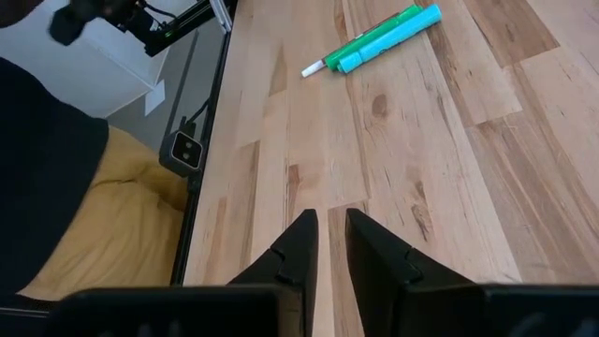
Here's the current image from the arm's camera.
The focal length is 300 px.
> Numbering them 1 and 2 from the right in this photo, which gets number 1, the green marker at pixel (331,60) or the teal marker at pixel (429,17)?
the teal marker
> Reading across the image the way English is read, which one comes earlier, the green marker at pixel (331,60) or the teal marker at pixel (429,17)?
the green marker
